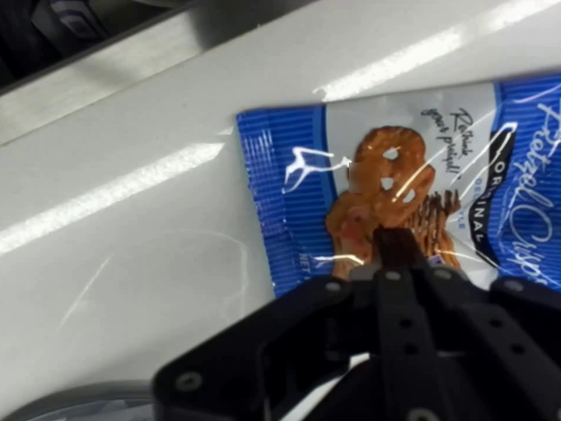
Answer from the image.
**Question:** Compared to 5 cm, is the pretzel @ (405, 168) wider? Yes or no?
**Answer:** no

